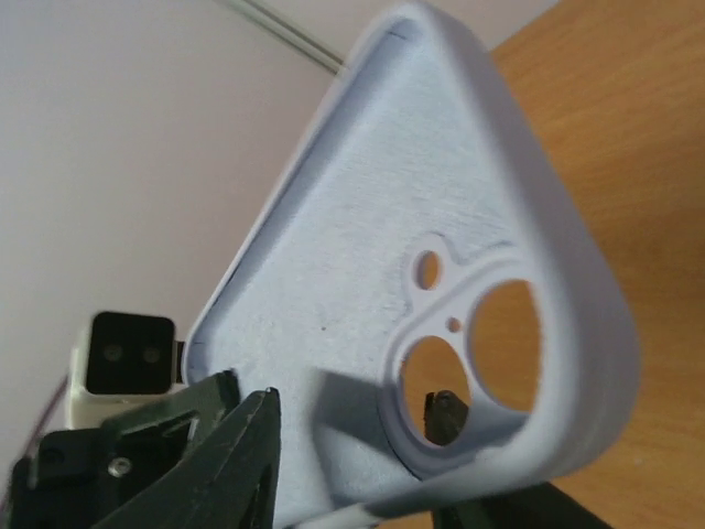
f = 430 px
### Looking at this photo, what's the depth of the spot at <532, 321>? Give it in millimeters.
363 mm

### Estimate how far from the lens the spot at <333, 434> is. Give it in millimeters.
94 mm

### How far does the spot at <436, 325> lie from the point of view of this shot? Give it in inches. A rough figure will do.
3 in

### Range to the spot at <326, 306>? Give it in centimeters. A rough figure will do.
10 cm

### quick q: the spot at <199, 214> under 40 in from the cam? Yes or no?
Yes

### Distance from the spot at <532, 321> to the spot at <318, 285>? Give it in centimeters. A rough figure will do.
31 cm

